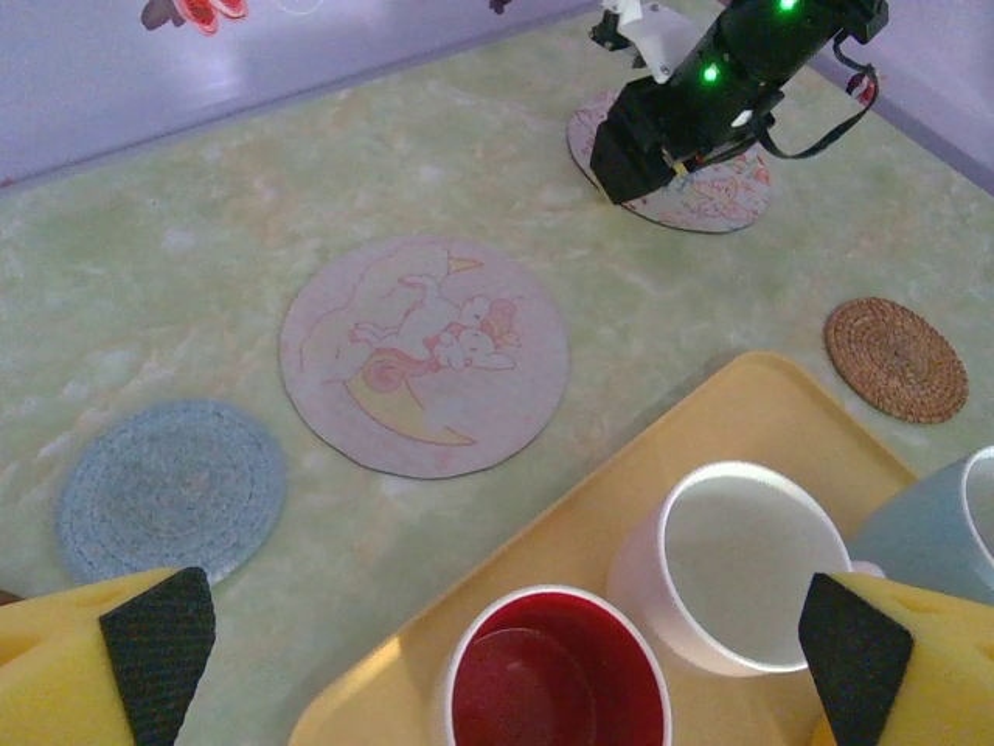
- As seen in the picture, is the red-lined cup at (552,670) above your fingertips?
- no
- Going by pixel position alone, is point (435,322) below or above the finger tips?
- above
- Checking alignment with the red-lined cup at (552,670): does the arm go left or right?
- right
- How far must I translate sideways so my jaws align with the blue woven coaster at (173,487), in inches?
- left: 6.7 inches
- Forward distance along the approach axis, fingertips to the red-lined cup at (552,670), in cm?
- 11.5 centimeters
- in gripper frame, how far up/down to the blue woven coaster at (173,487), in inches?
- down: 5.1 inches
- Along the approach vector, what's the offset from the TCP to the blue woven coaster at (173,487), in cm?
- 17.0 centimeters
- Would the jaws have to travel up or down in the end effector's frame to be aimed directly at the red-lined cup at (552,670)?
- down
